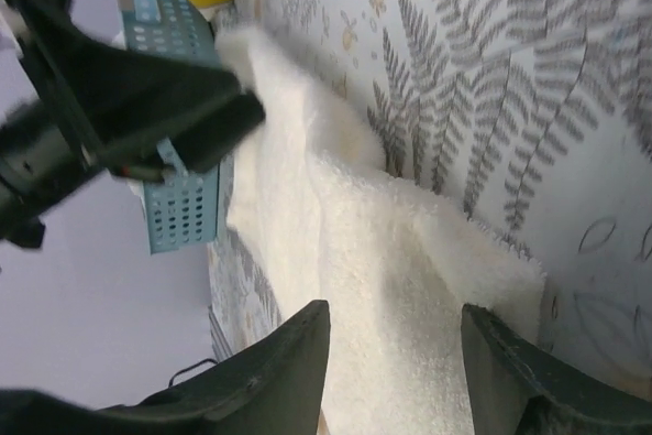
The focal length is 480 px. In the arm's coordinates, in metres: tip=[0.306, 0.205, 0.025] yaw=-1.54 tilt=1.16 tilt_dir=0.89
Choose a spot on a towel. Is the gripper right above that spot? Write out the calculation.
Towel: pixel (363, 242)
Where the gripper would land: (442, 299)
Gap right in the picture ≈ -0.040 m
Gap up in the picture ≈ 0.012 m
Picture right, in the arm's axes = (cos(yaw), sin(yaw)) = (cos(-1.54), sin(-1.54)) = (0.031, -1.000)
Picture up, in the arm's axes = (-sin(yaw), cos(yaw)) = (1.000, 0.031)
Move = gap right · picture right + gap up · picture up = -0.040 · (0.031, -1.000) + 0.012 · (1.000, 0.031) = (0.011, 0.040) m
Target = tip + move = (0.306, 0.205) + (0.011, 0.040) = (0.317, 0.245) m
Distance to move = √(0.011² + 0.040²) = 0.041 m
Lined up (within 0.02 m)? 0.041 ≥ 0.02, so no
